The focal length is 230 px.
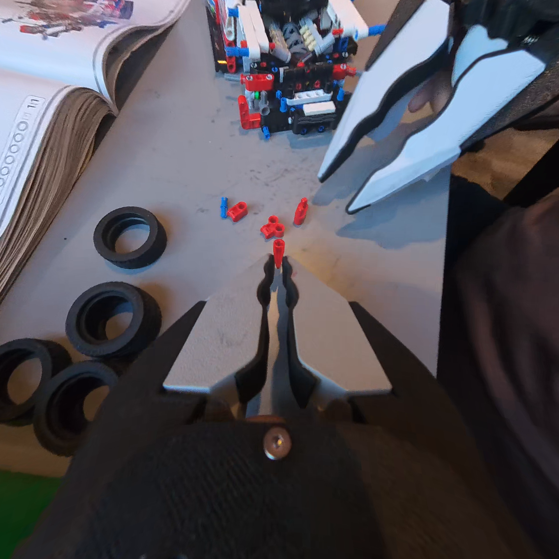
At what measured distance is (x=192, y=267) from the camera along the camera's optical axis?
16.6 centimetres

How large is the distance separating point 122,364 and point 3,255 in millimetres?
109

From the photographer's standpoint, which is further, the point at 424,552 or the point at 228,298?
the point at 228,298

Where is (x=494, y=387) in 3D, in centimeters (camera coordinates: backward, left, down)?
(-17.6, -16.1, 8.1)

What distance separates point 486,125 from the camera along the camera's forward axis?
0.116 metres

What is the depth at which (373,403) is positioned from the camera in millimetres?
61

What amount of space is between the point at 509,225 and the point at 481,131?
0.157m

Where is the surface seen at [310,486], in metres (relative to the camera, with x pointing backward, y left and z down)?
(-0.044, -0.006, 0.039)

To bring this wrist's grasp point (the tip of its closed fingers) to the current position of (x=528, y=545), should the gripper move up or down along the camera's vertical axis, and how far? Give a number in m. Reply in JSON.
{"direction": "down", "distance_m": 0.061}

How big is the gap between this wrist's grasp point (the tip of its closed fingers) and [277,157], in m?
0.101

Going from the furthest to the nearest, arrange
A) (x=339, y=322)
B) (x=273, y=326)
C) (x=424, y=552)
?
(x=273, y=326), (x=339, y=322), (x=424, y=552)

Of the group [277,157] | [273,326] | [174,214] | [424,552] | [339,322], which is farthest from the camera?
[277,157]

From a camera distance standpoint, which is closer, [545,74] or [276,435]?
[276,435]

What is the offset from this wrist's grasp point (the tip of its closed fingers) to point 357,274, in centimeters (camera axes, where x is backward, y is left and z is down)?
(-1.6, -5.6, 1.2)

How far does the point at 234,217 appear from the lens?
0.563ft

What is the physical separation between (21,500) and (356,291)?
0.201m

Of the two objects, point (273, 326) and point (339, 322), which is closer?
point (339, 322)

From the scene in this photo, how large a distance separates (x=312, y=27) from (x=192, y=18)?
6.08 inches

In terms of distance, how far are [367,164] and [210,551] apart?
232 millimetres

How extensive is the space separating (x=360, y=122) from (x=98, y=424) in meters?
0.184

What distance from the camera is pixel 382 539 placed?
0.038 metres

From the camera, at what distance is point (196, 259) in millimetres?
168

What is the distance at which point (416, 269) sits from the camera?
17.1 cm

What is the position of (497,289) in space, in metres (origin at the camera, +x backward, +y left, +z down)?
(-0.195, -0.181, 0.009)

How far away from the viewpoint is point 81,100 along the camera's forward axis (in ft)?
0.570

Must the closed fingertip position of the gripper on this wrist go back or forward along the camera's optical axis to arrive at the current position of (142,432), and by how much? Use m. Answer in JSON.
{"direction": "back", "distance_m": 0.097}

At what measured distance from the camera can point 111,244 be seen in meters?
0.163
